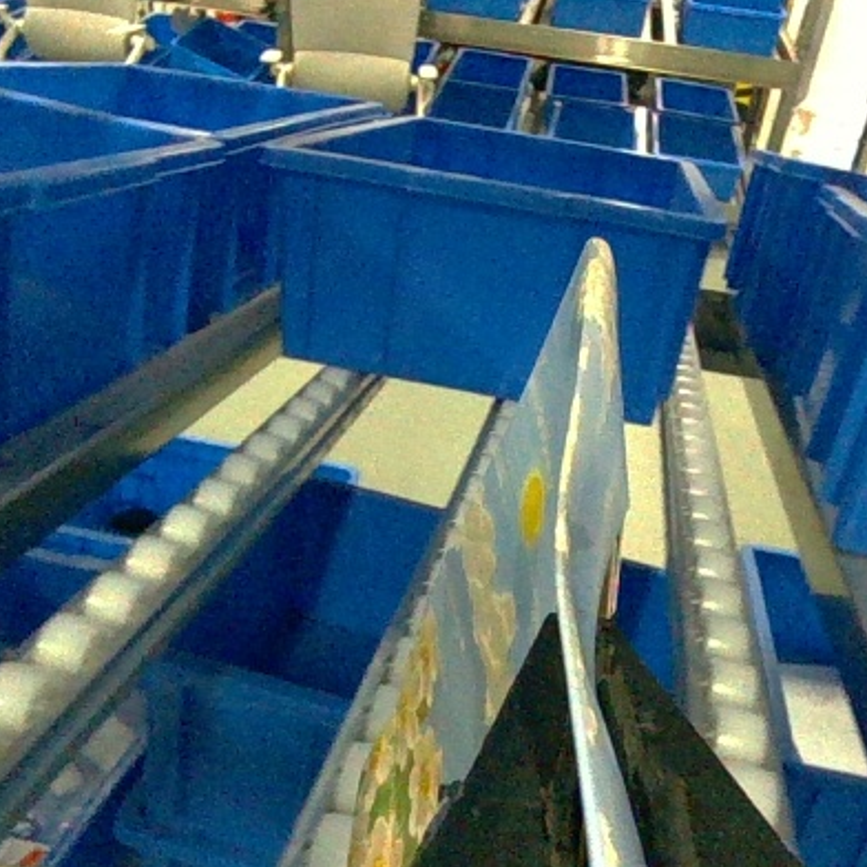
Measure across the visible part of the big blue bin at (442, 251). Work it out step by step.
Real size ~ 31.7 cm
Endpoints: (272, 221), (692, 297)
Size in pixels = sqrt((692 - 272)**2 + (297 - 221)**2) = 427 px
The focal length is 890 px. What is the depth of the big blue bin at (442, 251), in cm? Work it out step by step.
Depth = focal length * real size / size in pixels = 890 * 31.7 / 427 = 66.1 cm
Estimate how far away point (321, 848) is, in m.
0.402
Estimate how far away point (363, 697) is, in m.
0.513
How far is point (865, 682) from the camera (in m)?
0.420
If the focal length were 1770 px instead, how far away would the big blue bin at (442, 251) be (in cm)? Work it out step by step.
Depth = focal length * real size / size in pixels = 1770 * 31.7 / 427 = 131.4 cm
